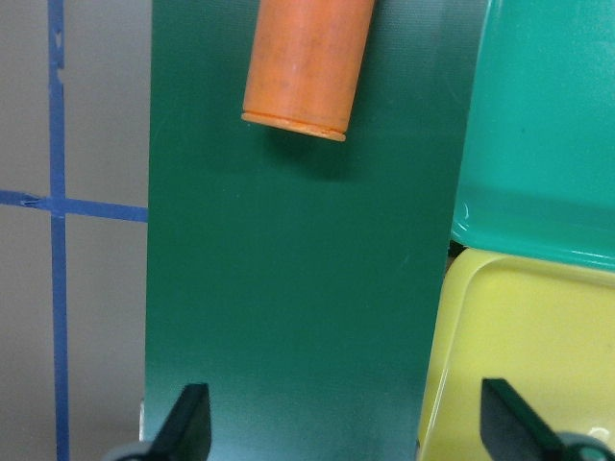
what is distance of the spot at (x=10, y=135) to the camera
Tell me briefly.
It's roughly 292 millimetres from the lens.

Please tell me the depth of the spot at (x=242, y=303) as seen from the camera. Tell me briefly.
229 millimetres from the camera.

Which is the far one, the spot at (x=248, y=87) or the spot at (x=277, y=390)? Tell me briefly.
The spot at (x=277, y=390), I'd say.

Measure how far the spot at (x=248, y=87) and the spot at (x=141, y=141) are from each other. Tell me briefly.
Looks like 132 millimetres.

From the camera, how far is the spot at (x=570, y=267)? Tell me briefly.
Approximately 255 millimetres.

Tell me the distance from the viewpoint to the spot at (x=141, y=141). Tell me briefly.
I'd say 288 millimetres.

